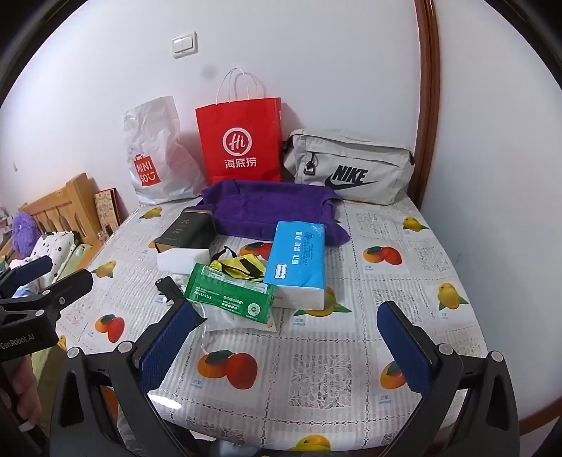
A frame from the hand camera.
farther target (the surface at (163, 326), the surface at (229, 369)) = The surface at (229, 369)
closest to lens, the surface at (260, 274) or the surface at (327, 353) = The surface at (327, 353)
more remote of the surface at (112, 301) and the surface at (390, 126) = The surface at (390, 126)
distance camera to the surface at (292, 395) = 21.6 centimetres
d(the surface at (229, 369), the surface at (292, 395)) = 8.9 centimetres
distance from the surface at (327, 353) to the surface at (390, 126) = 70.7 centimetres
